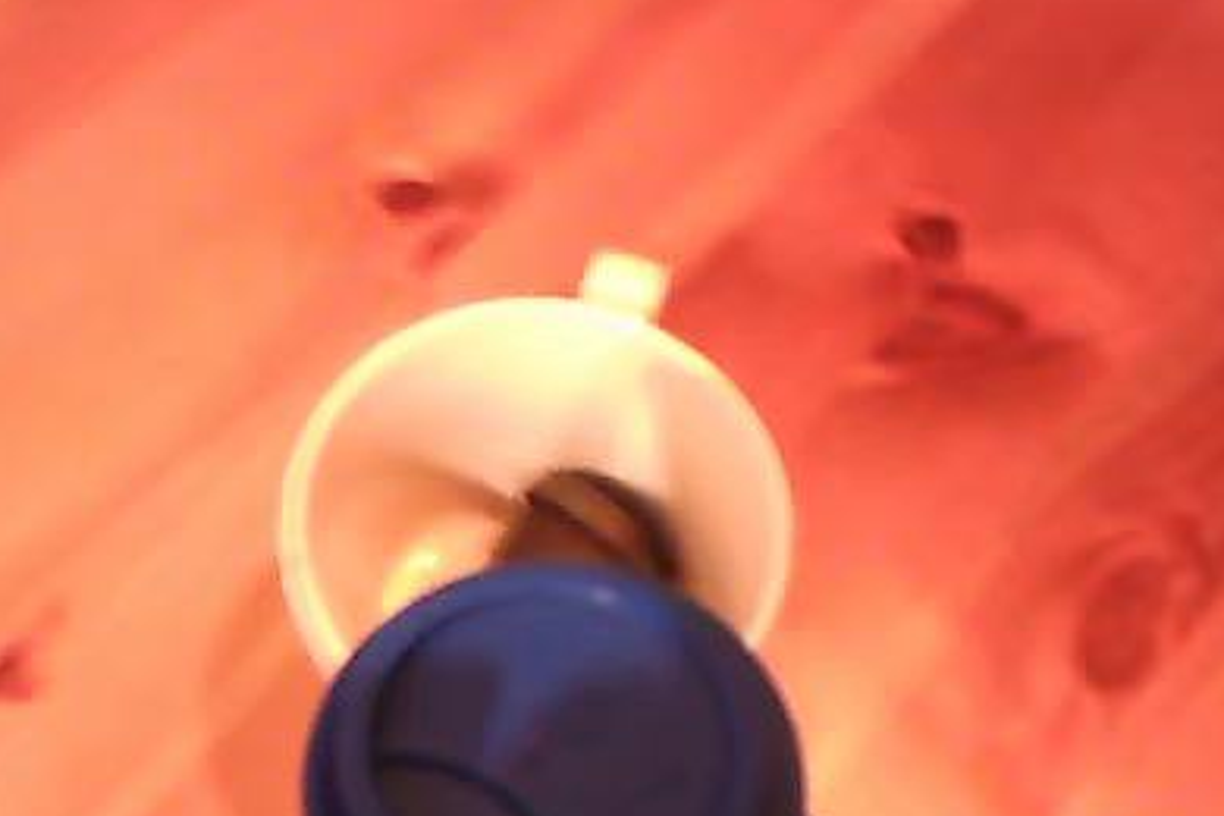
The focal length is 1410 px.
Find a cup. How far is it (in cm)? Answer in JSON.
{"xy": [415, 456], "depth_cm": 27.3}
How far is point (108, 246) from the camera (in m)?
0.341
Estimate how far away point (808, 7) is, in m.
0.381
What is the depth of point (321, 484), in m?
0.236
